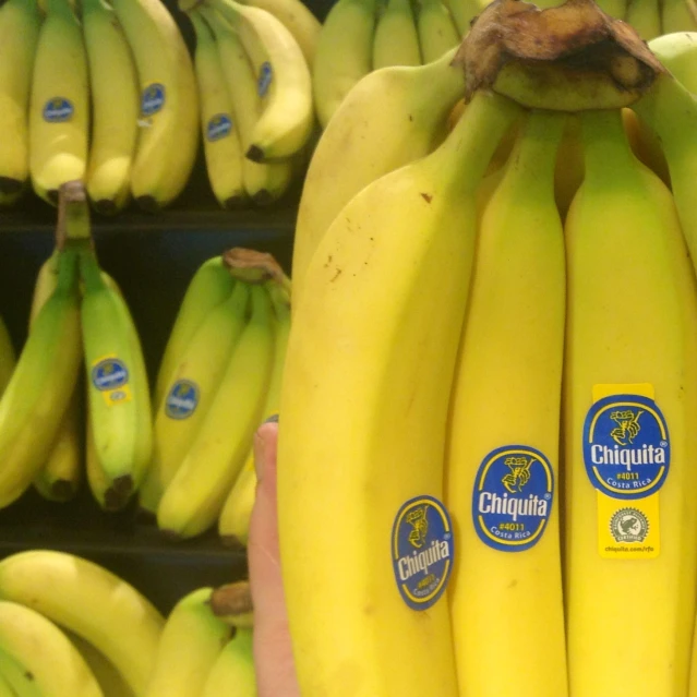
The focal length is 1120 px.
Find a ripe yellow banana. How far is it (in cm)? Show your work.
Position in the image: (247, 476)
Endpoints: (231, 541), (286, 292)
Size in the image = √((286 - 231)² + (541 - 292)²) = 255 px
Physical size ≈ 17.1 cm
Depth = focal length × physical size / size in the image = 1120 × 17.1 / 255 = 75.1 cm
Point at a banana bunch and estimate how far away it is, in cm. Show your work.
Position in the image: (216, 394)
Endpoints: (183, 536), (249, 250)
Size in the image = √((249 - 183)² + (536 - 250)²) = 294 px
Physical size ≈ 20.8 cm
Depth = focal length × physical size / size in the image = 1120 × 20.8 / 294 = 79.2 cm
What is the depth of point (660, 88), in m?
0.460
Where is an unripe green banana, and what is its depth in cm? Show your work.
Position in the image: (115, 384)
Endpoints: (91, 251), (123, 504)
Size in the image = √((123 - 91)² + (504 - 251)²) = 255 px
Physical size ≈ 17.2 cm
Depth = focal length × physical size / size in the image = 1120 × 17.2 / 255 = 75.5 cm
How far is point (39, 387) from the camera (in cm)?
76.4
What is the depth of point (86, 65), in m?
0.847
